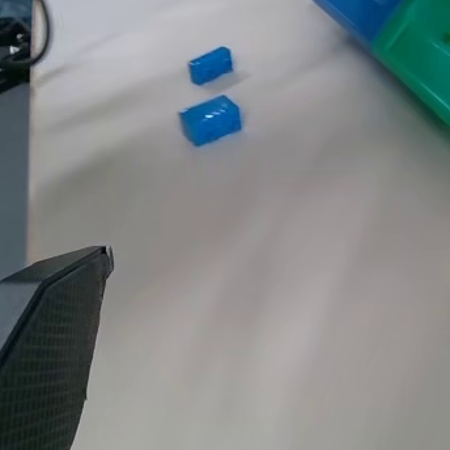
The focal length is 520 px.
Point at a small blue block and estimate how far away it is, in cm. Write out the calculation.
Pixel: (211, 121)
Edge pixels: (183, 131), (239, 110)
Size in the image = √((239 - 183)² + (131 - 110)²) = 60 px
Physical size ≈ 3.5 cm
Distance from the camera = focal length × physical size / size in the image = 520 × 3.5 / 60 = 30.3 cm
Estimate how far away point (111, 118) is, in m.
0.34
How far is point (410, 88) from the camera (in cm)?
29.0
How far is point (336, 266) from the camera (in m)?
0.23
